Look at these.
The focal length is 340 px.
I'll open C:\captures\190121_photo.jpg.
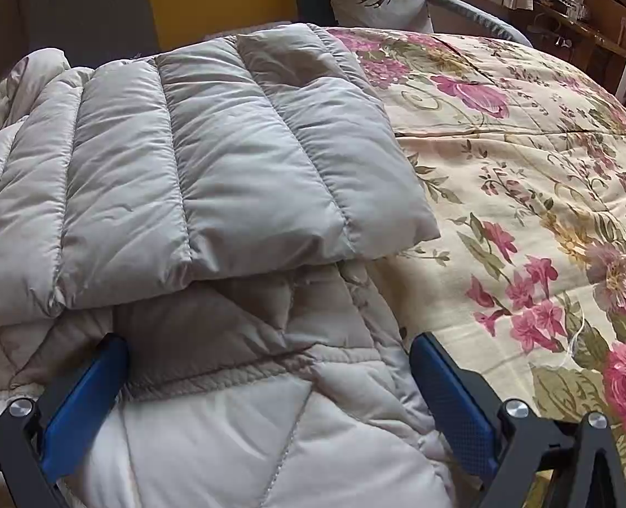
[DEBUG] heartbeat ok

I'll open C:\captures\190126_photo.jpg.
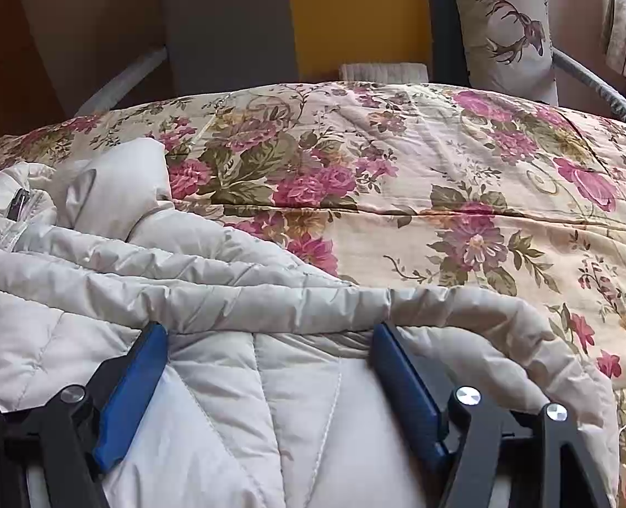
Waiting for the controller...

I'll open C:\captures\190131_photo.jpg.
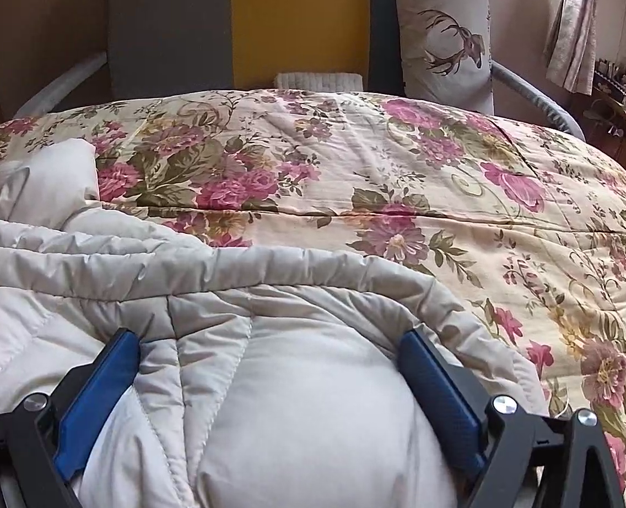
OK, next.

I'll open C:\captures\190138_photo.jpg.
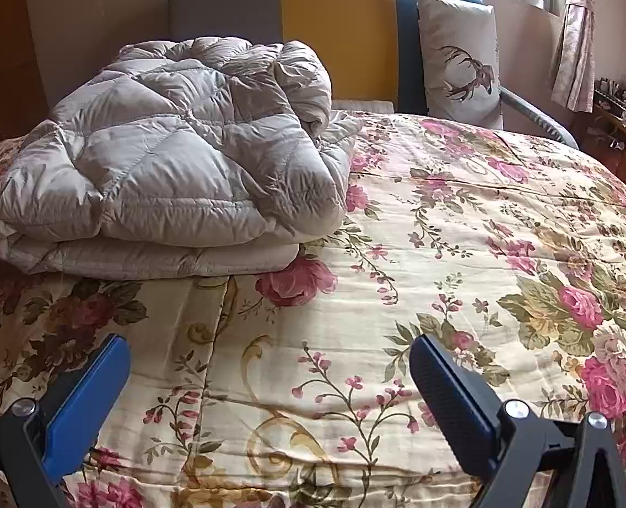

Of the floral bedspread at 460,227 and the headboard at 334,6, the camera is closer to the floral bedspread.
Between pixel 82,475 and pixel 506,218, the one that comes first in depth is pixel 82,475.
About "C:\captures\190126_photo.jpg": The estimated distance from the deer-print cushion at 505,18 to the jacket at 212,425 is 101.4 centimeters.
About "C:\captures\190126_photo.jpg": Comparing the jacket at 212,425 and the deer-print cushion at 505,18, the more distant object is the deer-print cushion.
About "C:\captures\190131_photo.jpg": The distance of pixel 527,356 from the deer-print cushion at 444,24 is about 91.7 centimeters.
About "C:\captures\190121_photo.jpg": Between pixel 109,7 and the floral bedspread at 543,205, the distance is 93.4 centimeters.
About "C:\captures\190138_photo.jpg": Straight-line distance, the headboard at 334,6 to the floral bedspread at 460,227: 97.8 centimeters.
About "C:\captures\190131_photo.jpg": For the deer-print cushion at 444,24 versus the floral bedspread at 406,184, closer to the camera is the floral bedspread.
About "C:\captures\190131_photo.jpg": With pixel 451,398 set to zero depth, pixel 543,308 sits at 9.7 centimeters.
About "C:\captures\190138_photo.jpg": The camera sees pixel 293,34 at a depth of 93.0 centimeters.
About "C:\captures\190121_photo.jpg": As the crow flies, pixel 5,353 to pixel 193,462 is 7.9 centimeters.
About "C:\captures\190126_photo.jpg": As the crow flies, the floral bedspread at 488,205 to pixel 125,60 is 135.6 centimeters.
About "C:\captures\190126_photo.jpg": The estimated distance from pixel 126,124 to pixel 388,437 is 37.4 centimeters.
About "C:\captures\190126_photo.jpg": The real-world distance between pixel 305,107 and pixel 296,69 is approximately 65.2 centimeters.
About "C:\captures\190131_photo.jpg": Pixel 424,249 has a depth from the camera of 20.3 centimeters.
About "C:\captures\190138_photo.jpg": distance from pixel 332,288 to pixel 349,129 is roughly 16.0 centimeters
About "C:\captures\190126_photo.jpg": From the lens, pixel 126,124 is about 31.3 centimeters away.
